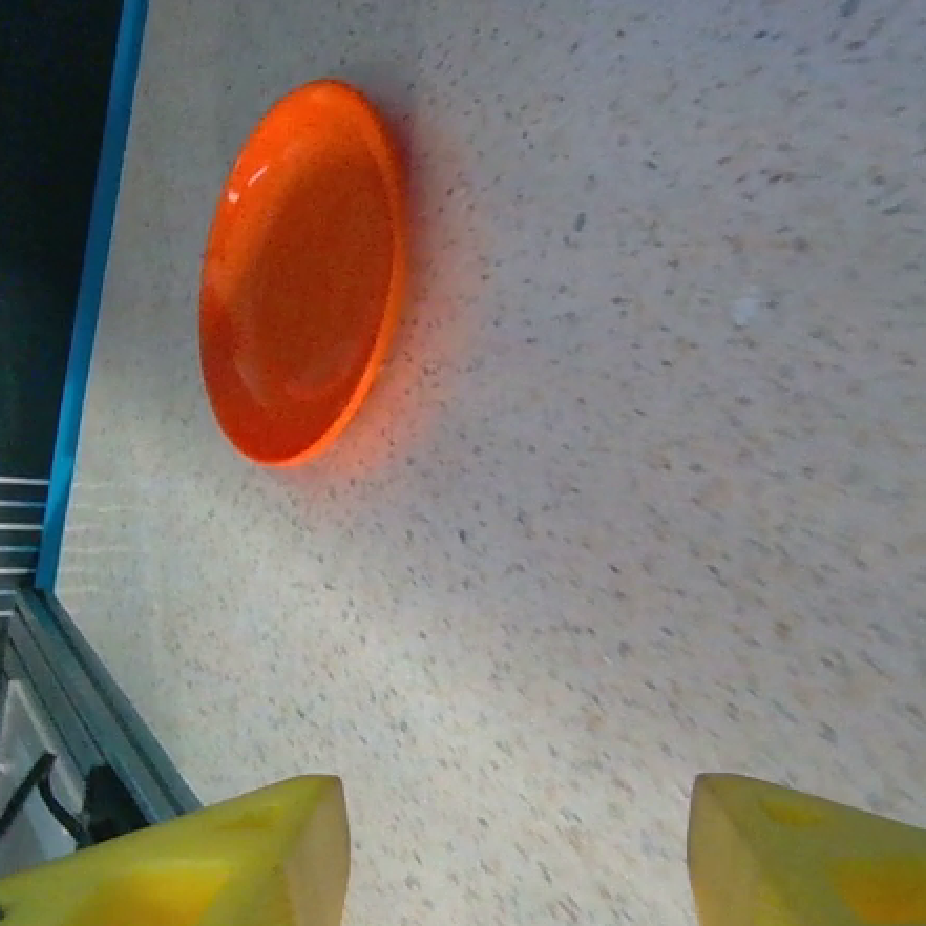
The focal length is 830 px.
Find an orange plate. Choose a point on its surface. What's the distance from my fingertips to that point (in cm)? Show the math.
Where the fingertips would meet: pixel (516, 817), depth ~ 9.3 cm
Orange plate: pixel (307, 246), depth ~ 34.0 cm
Forward = object depth - fingertip depth = 34.0 - 9.3 = 24.7 cm
Right of the fingertips ~ -8.3 cm
Down from the fingertips ~ -14.5 cm
Distance = sqrt(forward**2 + right**2 + down**2) = sqrt(24.7**2 + (-8.3)**2 + (-14.5)**2) = 29.8 cm
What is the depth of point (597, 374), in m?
0.236
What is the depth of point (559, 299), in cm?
24.7
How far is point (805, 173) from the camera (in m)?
0.193
